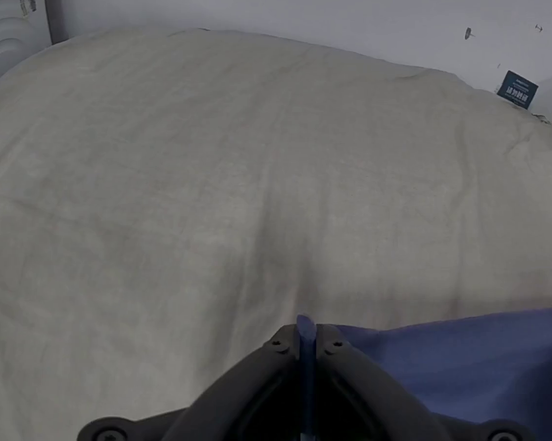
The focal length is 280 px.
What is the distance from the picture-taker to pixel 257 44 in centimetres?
65.7

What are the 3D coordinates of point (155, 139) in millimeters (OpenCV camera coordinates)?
(-167, -108, 347)

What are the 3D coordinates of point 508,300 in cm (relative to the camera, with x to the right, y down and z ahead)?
(26.8, 10.0, 23.8)

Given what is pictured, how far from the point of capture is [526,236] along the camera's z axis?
0.299 metres

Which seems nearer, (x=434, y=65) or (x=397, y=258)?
(x=397, y=258)

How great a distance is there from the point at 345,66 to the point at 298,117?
1.068ft

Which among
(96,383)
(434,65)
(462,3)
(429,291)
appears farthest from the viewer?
(434,65)

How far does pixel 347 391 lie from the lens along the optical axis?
0.222 ft

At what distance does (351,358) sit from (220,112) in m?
0.396

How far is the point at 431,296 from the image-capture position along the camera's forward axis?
0.241 meters

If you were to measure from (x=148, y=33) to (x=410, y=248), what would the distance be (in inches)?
36.73

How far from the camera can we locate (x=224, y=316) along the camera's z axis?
0.722 ft

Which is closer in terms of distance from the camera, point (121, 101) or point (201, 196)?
point (201, 196)

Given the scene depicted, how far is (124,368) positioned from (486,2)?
3.907 feet

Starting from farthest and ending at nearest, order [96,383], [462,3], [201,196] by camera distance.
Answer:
1. [462,3]
2. [201,196]
3. [96,383]

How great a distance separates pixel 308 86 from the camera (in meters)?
0.492

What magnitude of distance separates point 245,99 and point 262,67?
16.2 cm

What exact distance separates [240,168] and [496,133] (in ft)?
1.945

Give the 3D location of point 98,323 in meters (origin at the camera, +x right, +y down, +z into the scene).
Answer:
(-0.156, 0.090, 0.202)

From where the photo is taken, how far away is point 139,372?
0.604 ft

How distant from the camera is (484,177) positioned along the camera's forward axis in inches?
14.57

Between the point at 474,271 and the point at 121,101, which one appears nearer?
the point at 474,271

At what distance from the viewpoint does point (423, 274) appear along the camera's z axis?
0.256m
